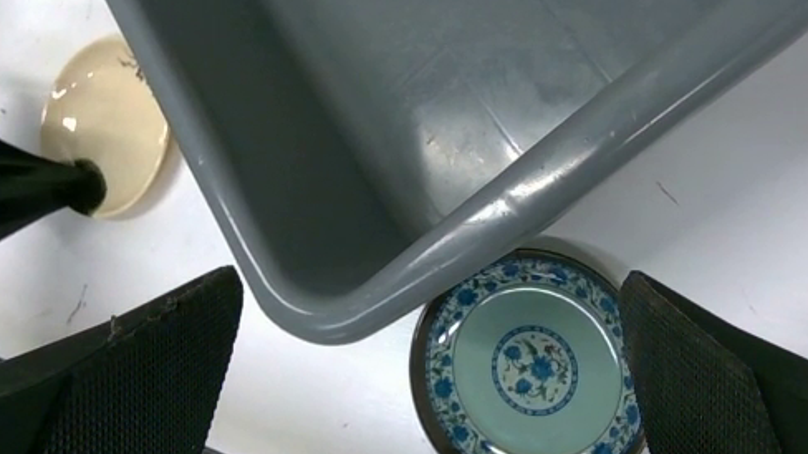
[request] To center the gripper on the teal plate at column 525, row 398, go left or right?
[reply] right
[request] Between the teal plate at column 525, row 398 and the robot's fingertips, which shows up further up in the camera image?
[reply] the robot's fingertips
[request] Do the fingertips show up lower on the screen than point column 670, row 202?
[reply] yes
